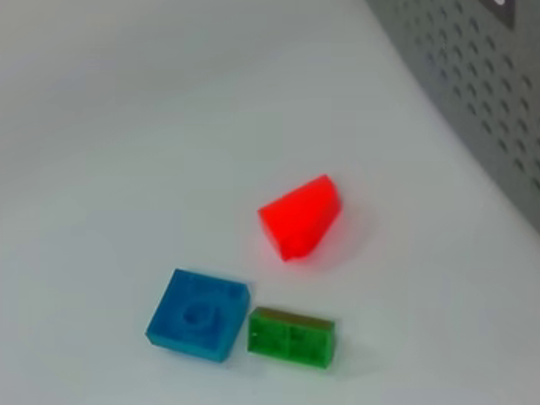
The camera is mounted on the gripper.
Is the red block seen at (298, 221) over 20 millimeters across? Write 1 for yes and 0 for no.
1
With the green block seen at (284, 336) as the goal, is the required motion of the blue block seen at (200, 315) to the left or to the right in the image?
right
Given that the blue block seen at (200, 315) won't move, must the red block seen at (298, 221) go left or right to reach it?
left
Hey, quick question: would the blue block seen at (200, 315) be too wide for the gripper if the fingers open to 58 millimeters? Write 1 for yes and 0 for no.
0
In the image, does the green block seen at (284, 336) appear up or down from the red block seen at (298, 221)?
down
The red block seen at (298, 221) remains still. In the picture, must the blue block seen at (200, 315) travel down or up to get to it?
up
